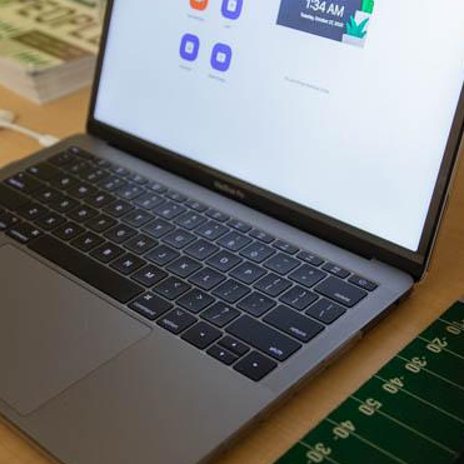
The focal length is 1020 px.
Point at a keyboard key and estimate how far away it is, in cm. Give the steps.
Position in the image: (84, 268)
Opposite edges: (30, 240), (135, 294)
Size in the image = √((135 - 30)² + (294 - 240)²) = 118 px
Actual size ≈ 7.0 cm
Distance = focal length × actual size / size in the image = 1020 × 7.0 / 118 = 60.5 cm
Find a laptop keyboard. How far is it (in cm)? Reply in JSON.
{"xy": [173, 257], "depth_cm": 61.6}
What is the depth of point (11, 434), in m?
0.53
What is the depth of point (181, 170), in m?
0.68
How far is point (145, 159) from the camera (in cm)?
70.8
